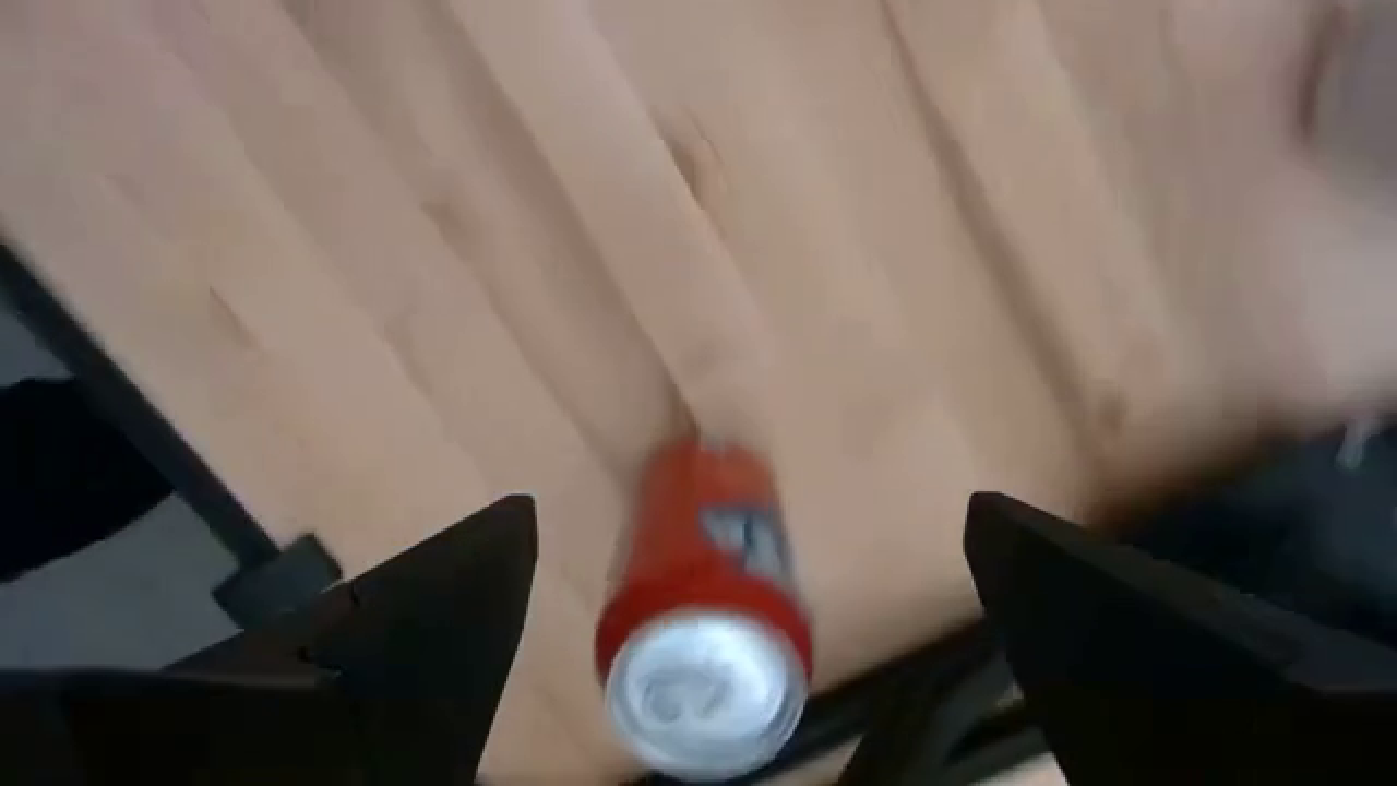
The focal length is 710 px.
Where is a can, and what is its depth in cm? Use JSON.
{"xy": [703, 608], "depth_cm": 18.8}
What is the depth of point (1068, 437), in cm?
29.9
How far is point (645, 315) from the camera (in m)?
0.29
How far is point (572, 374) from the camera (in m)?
0.29
